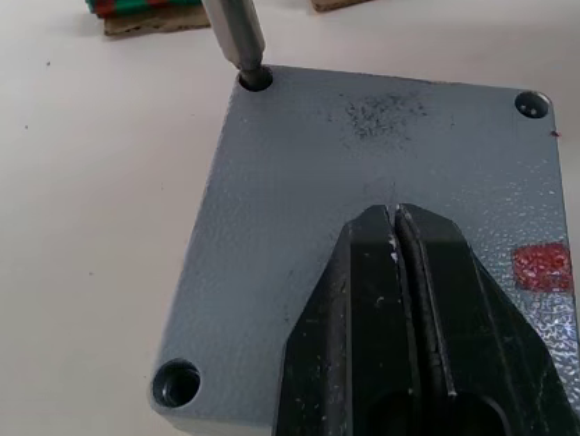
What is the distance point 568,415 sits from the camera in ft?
0.19

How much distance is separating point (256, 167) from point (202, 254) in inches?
0.79

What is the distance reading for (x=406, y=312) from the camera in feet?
0.22

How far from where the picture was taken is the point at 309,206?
4.01 inches

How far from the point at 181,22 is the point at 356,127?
0.395ft

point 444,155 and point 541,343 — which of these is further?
point 444,155

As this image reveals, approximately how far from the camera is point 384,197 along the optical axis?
0.10 metres

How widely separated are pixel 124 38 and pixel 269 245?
0.458 ft

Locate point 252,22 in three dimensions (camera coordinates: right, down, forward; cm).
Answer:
(-0.9, -4.5, 12.3)

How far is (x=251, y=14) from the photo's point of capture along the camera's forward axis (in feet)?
0.40

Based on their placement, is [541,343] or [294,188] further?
[294,188]

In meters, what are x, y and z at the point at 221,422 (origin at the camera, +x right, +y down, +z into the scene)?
(-0.010, 0.031, 0.086)

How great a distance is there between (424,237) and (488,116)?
39 mm

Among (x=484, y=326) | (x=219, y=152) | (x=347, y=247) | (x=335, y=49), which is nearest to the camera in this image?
(x=484, y=326)

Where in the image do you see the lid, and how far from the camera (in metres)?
(298, 195), 0.103 metres

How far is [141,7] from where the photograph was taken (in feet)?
0.65

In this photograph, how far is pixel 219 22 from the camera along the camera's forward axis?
0.396 feet

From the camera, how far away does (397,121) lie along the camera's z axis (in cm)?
10.9
